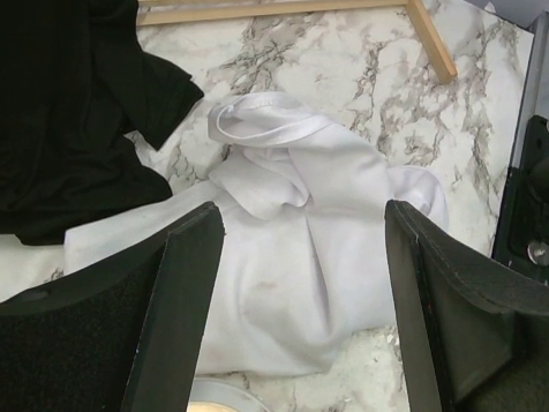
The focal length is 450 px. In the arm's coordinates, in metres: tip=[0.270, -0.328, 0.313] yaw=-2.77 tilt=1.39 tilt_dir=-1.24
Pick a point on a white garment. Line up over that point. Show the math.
White garment: pixel (301, 189)
Going straight down, the gripper lands at: (244, 329)
Error right in the picture ≈ 0.041 m
Error up in the picture ≈ 0.118 m
Picture right, in the arm's axes = (cos(yaw), sin(yaw)) = (cos(-2.77), sin(-2.77)) = (-0.932, -0.363)
Picture up, in the arm's axes = (-sin(yaw), cos(yaw)) = (0.363, -0.932)
Move = error right * picture right + error up * picture up = 0.041 * (-0.932, -0.363) + 0.118 * (0.363, -0.932) = (0.005, -0.125) m
Goal = tip + move = (0.270, -0.328) + (0.005, -0.125) = (0.275, -0.453) m
Distance to move = sqrt(0.005^2 + (-0.125)^2) = 0.125 m
Already lined up (within 0.02 m)? 0.125 >= 0.02, so no
